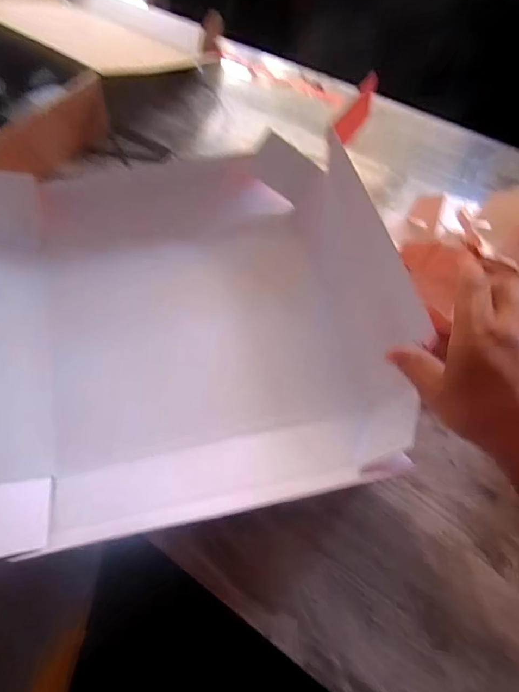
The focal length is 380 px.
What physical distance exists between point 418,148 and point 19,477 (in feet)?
2.46

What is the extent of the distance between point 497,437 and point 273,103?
0.69 meters

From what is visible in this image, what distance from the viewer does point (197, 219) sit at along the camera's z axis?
21.95 inches

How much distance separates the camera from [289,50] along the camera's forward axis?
1134 millimetres

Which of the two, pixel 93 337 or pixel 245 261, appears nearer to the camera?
pixel 93 337

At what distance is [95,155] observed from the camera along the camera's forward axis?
60.1cm

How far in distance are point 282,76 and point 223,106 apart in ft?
0.46

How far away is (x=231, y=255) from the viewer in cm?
56.0

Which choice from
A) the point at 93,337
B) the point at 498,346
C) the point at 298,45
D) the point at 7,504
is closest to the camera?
the point at 498,346

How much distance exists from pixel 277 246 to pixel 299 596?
1.439ft

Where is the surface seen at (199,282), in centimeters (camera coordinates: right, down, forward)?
(-8.8, -8.5, 54.1)

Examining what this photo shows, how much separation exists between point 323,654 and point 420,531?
152 millimetres

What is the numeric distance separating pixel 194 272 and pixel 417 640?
48.9cm

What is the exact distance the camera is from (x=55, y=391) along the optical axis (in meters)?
0.43

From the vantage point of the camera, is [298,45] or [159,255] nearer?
[159,255]

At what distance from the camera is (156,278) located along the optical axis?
53.1 centimetres

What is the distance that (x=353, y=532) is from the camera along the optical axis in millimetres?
385

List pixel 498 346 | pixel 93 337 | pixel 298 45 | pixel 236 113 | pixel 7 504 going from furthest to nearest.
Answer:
pixel 298 45 > pixel 236 113 > pixel 93 337 > pixel 7 504 > pixel 498 346

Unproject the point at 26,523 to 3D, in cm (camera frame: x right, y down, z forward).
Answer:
(-22.0, 16.7, 32.1)

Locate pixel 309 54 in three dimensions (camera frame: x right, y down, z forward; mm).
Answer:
(117, -748, 1105)

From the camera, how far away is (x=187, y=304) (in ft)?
1.73

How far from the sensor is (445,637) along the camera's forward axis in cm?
34.8
